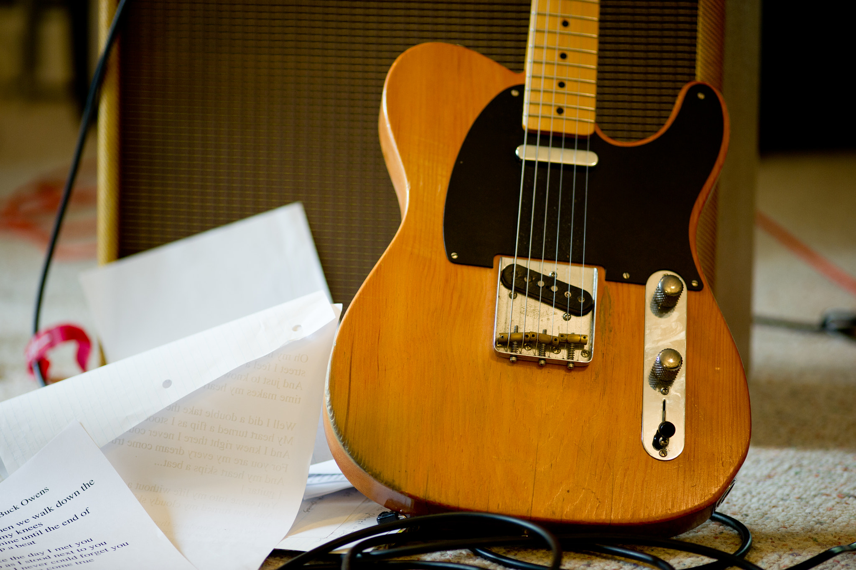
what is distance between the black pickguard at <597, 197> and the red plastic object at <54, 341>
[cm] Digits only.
55
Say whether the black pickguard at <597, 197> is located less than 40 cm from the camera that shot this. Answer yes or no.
No
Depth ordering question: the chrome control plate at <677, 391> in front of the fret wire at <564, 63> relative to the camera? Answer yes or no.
Yes
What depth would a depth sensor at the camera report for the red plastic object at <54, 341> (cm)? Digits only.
83
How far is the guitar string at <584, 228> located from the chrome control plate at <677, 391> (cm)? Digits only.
14
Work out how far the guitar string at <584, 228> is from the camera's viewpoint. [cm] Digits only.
64
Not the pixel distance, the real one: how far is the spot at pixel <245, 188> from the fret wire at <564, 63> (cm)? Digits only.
39
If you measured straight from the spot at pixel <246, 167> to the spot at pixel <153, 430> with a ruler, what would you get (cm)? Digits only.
39
